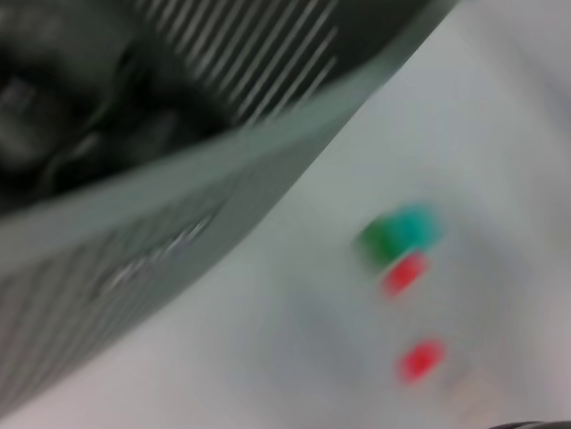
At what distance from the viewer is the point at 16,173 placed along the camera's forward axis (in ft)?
1.111

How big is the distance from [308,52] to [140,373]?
0.206m

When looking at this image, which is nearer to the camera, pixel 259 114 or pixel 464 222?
pixel 259 114

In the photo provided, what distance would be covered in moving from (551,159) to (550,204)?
0.075m

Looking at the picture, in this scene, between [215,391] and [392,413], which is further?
[392,413]

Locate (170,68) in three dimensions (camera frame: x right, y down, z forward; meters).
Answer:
(-0.078, -0.100, 0.423)

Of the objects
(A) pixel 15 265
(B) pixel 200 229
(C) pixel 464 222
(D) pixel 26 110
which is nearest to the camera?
(A) pixel 15 265

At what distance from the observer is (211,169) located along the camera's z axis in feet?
0.625

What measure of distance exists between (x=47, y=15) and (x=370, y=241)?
296mm

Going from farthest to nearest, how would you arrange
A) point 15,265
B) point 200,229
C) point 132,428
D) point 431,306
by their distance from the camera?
1. point 431,306
2. point 132,428
3. point 200,229
4. point 15,265

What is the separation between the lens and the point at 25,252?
0.138 m

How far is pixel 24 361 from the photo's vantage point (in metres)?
0.209

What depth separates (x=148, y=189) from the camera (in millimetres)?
170

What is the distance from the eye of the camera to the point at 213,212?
238mm

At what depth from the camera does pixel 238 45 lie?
393 millimetres

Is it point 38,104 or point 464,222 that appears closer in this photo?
point 38,104

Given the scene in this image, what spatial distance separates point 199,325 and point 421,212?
0.303 metres

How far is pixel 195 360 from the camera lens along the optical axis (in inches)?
13.65

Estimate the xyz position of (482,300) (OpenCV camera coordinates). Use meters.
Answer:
(0.178, 0.078, 0.563)

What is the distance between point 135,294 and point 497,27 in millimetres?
714

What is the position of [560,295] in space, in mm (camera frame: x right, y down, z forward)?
(290, 86, 659)

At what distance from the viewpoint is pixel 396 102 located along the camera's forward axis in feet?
2.354

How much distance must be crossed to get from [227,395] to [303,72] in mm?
194
